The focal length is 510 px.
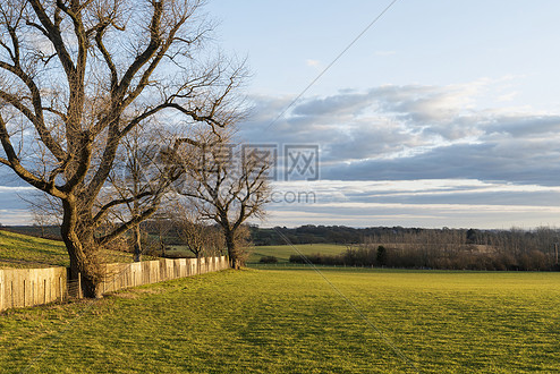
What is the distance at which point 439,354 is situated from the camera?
12.5 meters

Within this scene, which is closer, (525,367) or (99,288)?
(525,367)

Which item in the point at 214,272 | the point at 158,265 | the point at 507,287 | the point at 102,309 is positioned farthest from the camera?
the point at 214,272

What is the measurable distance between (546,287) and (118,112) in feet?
111

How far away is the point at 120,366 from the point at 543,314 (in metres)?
17.2

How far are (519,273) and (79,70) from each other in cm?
6374

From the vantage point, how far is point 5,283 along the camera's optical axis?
1689 centimetres

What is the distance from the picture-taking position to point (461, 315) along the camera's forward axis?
20.3 metres

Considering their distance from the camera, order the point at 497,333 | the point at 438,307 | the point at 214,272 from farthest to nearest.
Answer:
the point at 214,272, the point at 438,307, the point at 497,333

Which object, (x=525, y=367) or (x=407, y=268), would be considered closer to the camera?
(x=525, y=367)

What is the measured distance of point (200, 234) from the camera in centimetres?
5675

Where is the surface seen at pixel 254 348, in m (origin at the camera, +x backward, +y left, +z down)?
(-12.52, 0.67, 3.92)

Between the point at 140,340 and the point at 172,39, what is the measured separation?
1315 centimetres

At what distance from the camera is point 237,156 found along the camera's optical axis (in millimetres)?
45519

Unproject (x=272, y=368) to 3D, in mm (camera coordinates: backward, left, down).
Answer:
(-10394, 190, 3647)

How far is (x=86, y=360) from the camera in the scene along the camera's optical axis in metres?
10.5

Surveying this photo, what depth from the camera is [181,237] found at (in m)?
56.0

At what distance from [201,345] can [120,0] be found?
1429cm

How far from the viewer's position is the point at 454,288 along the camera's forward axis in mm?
37057

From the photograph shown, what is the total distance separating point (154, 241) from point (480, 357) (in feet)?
164

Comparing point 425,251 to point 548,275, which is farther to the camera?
point 425,251

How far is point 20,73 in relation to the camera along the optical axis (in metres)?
18.3

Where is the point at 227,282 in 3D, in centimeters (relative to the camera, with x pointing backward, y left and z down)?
(-3566, 380, 668)
